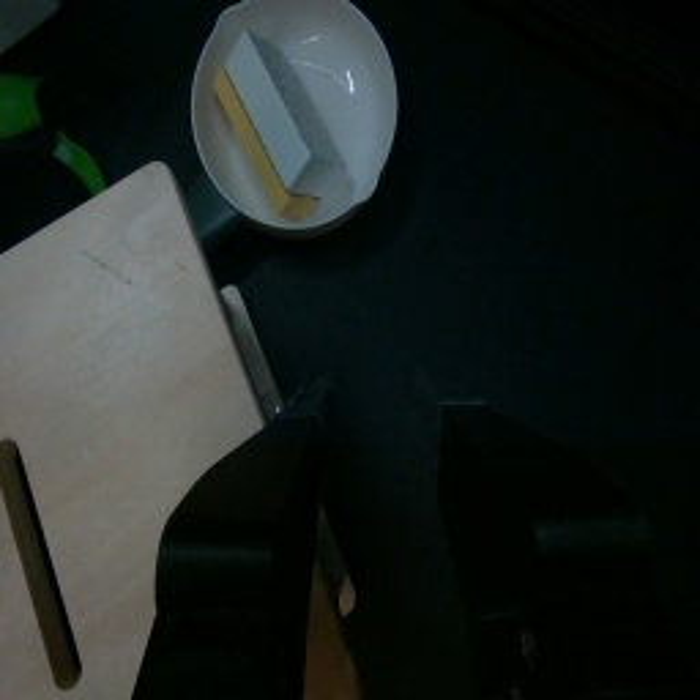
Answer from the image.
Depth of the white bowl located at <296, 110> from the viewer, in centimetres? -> 21.7 centimetres
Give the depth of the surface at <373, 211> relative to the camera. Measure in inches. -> 9.7 inches
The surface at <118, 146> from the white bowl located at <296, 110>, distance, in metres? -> 0.110 metres
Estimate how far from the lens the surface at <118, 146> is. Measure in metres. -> 0.245 metres
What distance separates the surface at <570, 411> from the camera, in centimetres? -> 23.3 centimetres
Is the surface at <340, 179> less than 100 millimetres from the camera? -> no
